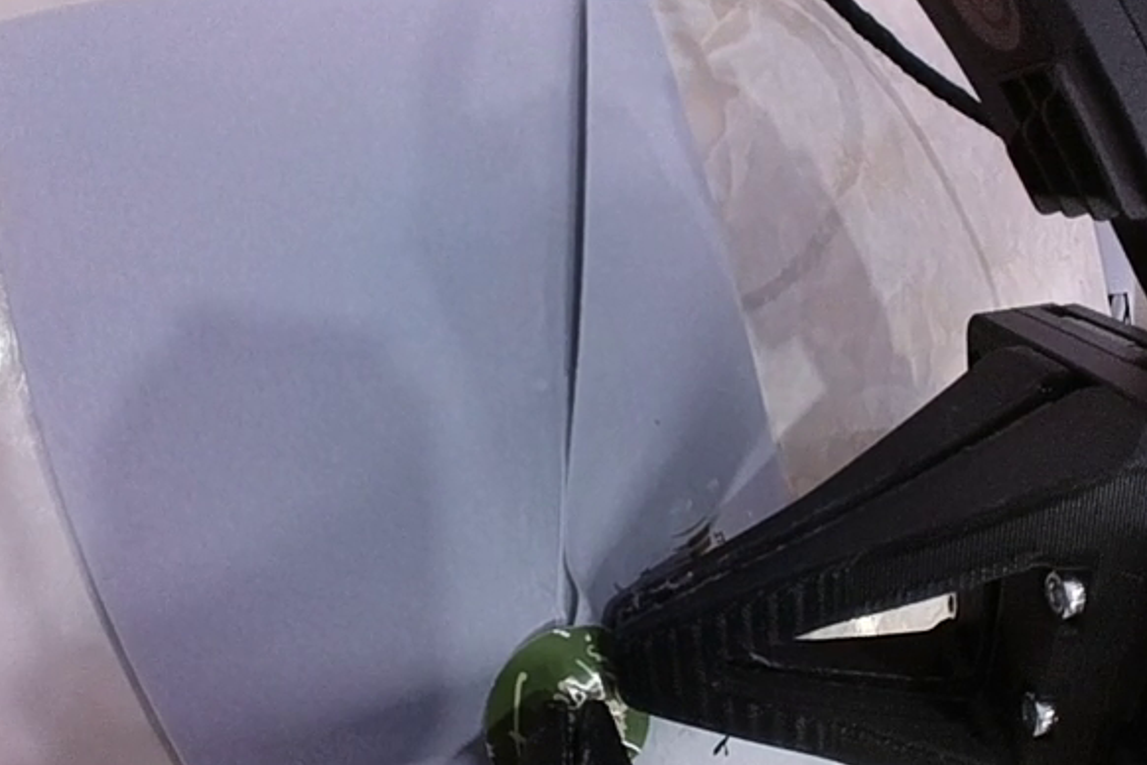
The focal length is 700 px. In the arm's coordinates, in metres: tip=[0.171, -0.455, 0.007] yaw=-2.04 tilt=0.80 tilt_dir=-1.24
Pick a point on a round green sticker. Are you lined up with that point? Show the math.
Round green sticker: at (537, 689)
Going straight down, the gripper lands at: (555, 719)
Offset right in the image ≈ -0.005 m
Offset up in the image ≈ 0.006 m
Image right, in the arm's axes = (cos(yaw), sin(yaw)) = (cos(-2.04), sin(-2.04)) = (-0.452, -0.892)
Image up, in the arm's axes = (-sin(yaw), cos(yaw)) = (0.892, -0.452)
Move = offset right × image right + offset up × image up = -0.005 × (-0.452, -0.892) + 0.006 × (0.892, -0.452) = (0.008, 0.002) m
Target = tip + move = (0.171, -0.455) + (0.008, 0.002) = (0.179, -0.453) m
Length of the move = √(0.008² + 0.002²) = 0.008 m
Lined up (within 0.02 m)? 0.008 < 0.02, so yes
